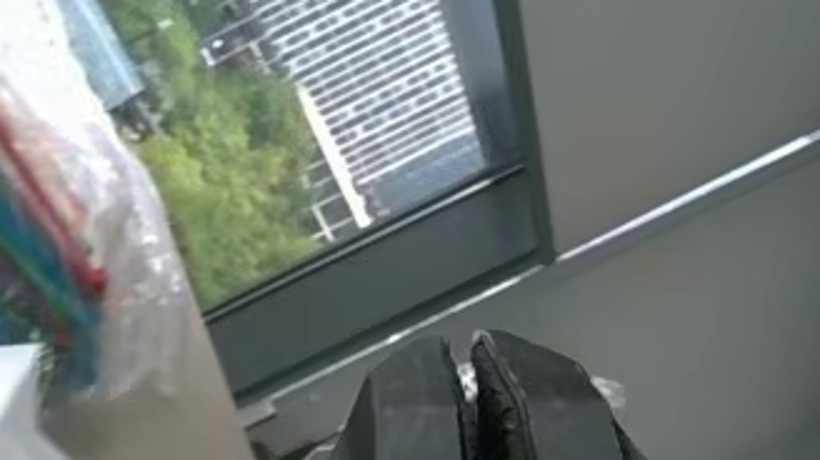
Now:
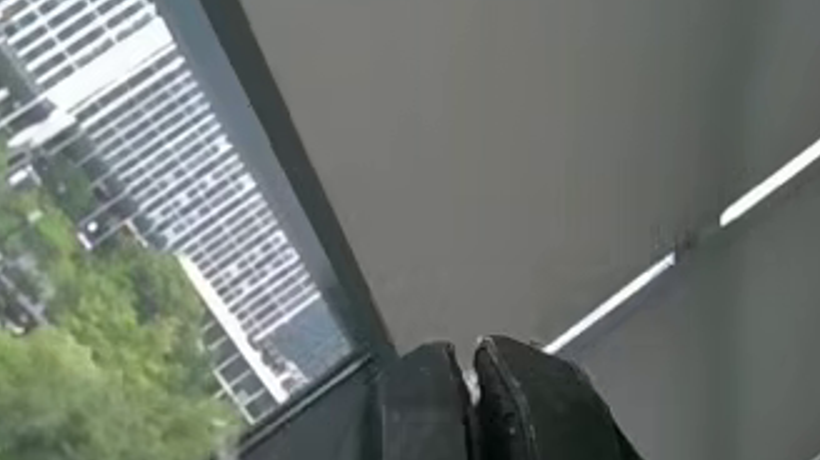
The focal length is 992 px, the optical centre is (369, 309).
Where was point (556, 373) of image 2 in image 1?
on the gripper
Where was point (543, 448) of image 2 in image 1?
on the gripper
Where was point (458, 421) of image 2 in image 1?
on the gripper
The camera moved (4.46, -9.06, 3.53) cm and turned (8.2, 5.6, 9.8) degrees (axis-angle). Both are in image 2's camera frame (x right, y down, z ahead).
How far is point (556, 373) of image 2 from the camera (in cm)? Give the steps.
In image 1: it moves with the camera, so can't triangulate
Estimated depth ~ 8.5 cm
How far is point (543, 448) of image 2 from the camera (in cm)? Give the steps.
In image 1: it moves with the camera, so can't triangulate
Estimated depth ~ 7.5 cm
